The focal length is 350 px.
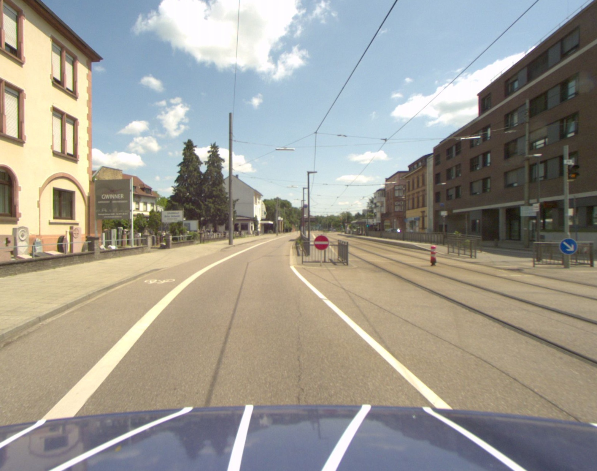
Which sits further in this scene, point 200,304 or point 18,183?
point 18,183

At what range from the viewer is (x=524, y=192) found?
35465 millimetres

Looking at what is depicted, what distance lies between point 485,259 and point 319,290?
13152 millimetres

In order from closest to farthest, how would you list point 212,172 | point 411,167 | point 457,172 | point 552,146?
point 552,146
point 457,172
point 212,172
point 411,167

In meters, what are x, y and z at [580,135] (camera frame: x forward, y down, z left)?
(28.64, -7.31, -20.20)

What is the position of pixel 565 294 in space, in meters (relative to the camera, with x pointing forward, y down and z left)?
(9.54, 1.44, -6.37)

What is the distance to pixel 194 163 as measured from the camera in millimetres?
55647

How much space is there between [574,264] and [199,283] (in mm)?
14788

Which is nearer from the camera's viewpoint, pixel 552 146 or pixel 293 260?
pixel 293 260

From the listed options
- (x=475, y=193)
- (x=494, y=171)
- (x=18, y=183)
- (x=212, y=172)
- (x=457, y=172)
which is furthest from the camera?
(x=212, y=172)

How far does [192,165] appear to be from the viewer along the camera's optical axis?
183 feet

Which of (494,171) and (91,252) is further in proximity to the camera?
(494,171)

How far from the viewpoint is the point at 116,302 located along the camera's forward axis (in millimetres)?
7580

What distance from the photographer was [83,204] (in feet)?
57.1

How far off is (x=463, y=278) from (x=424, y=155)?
5696 cm

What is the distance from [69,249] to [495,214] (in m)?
43.8

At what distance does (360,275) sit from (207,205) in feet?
156

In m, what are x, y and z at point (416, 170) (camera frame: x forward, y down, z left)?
(66.64, -11.86, -20.55)

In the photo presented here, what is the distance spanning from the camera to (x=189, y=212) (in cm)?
5419

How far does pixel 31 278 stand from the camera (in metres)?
9.47

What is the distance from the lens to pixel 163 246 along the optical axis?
2308cm

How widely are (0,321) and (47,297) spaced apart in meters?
2.09

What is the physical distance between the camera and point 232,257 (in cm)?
1900
